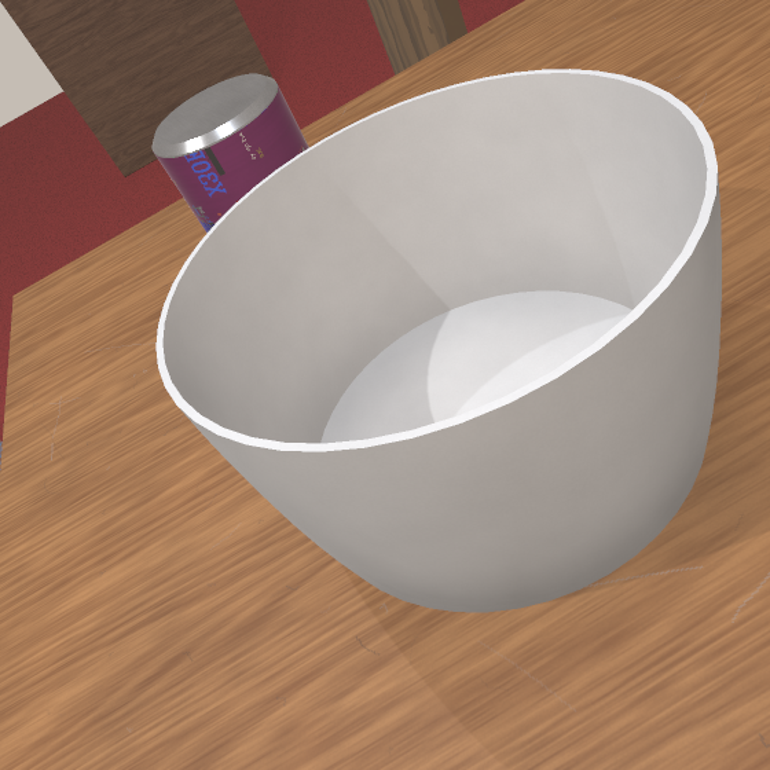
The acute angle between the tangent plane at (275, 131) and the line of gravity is 0 deg.
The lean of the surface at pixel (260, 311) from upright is 3 deg.
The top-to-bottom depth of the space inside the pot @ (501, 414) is 103 millimetres.
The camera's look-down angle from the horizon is 41 deg.
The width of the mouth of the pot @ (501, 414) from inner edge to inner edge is 180 millimetres.
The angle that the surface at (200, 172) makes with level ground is 90 deg.
